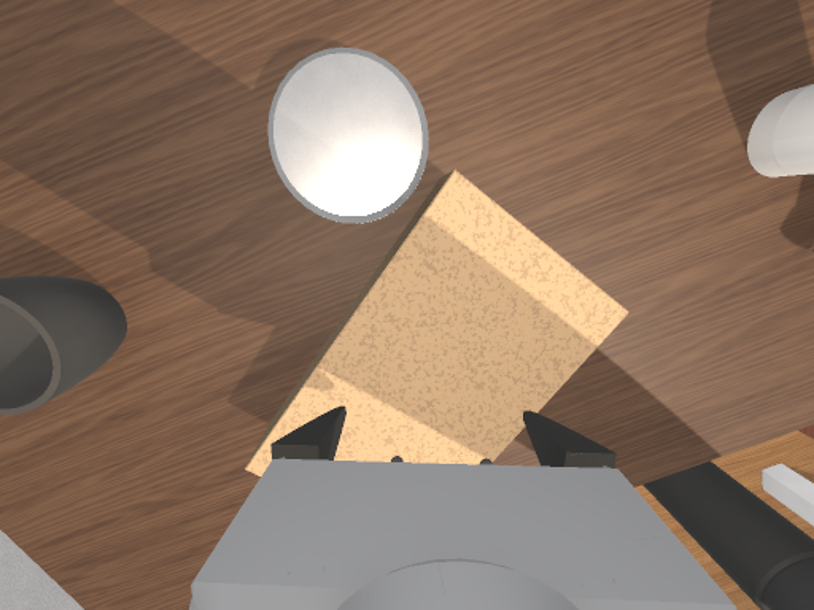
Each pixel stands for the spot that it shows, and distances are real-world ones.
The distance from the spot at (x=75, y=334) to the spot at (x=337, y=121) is 185 millimetres.
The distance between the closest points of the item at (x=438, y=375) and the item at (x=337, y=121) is 10 millimetres.
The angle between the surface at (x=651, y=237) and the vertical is 90°.
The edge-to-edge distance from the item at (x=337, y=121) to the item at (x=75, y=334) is 139 millimetres.
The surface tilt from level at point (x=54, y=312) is 89°.
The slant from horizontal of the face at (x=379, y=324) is 0°.
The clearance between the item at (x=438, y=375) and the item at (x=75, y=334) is 108 millimetres.
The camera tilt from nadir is 17°.
